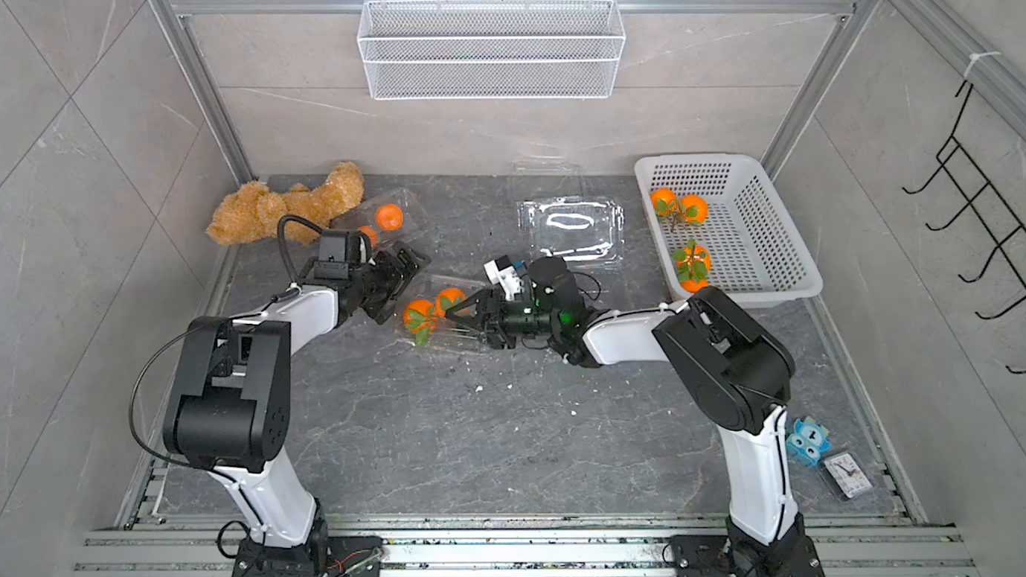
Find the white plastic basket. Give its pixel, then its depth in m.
(747, 228), 1.119 m
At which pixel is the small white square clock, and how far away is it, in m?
(846, 472), 0.813 m
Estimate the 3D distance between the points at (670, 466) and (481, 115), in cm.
73.9
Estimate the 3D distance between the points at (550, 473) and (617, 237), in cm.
42.8
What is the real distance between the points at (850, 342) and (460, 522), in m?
0.790
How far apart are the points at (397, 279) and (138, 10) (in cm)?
61.2
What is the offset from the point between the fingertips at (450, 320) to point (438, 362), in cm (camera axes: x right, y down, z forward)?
-2.3, 8.2, 4.2
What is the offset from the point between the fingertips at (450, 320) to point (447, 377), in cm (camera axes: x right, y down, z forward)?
-0.7, 10.2, 2.5
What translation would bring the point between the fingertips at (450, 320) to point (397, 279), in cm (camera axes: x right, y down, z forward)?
-8.2, -7.3, -4.2
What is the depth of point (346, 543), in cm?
76.2
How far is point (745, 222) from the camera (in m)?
1.124
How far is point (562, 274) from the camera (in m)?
0.781
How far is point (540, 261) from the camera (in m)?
0.818
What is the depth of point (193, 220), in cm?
103.5
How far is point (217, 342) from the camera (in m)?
0.507
